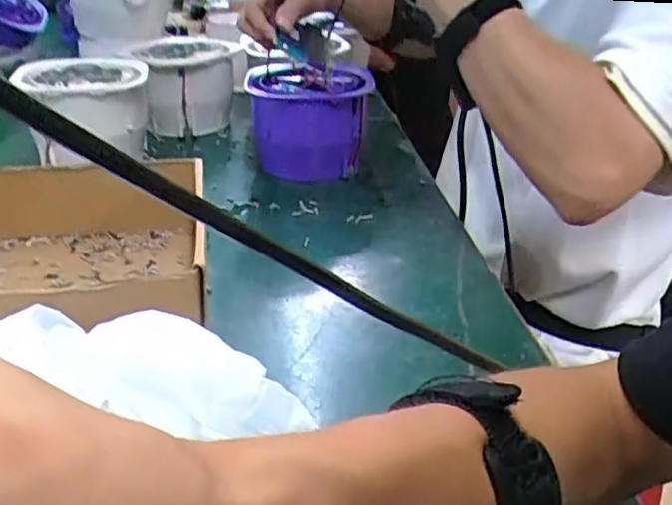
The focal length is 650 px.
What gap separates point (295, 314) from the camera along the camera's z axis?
49.5 cm

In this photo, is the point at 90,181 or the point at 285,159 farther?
the point at 285,159

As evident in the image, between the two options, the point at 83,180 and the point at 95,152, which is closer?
the point at 95,152

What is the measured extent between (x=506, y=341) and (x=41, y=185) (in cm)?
40.0

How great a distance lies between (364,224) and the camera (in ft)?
1.992

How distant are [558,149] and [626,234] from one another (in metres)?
0.185

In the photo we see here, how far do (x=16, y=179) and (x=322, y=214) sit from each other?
10.53 inches

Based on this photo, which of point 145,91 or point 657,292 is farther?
point 145,91

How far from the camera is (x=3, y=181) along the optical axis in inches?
21.11

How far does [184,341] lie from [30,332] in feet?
0.294

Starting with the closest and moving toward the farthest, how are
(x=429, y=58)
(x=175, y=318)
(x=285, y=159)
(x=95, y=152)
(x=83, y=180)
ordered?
(x=95, y=152) → (x=175, y=318) → (x=83, y=180) → (x=285, y=159) → (x=429, y=58)

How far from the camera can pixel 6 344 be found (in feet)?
1.160

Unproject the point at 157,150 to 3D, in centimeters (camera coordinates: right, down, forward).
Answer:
(-21.5, -12.3, 77.6)

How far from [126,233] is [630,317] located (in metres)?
0.511

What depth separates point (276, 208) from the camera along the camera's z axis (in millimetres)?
638

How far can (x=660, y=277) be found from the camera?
64.9 centimetres

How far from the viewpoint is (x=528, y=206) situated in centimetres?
65.8

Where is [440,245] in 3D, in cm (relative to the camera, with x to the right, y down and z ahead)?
(9.0, -0.6, 56.0)

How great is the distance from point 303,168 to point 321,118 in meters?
0.075

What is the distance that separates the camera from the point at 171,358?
35.8 cm

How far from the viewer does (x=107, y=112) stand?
0.661 m

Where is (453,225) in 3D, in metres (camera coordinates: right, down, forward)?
(0.108, -0.025, 0.596)

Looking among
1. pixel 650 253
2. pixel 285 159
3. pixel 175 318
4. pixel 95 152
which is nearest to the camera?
pixel 95 152
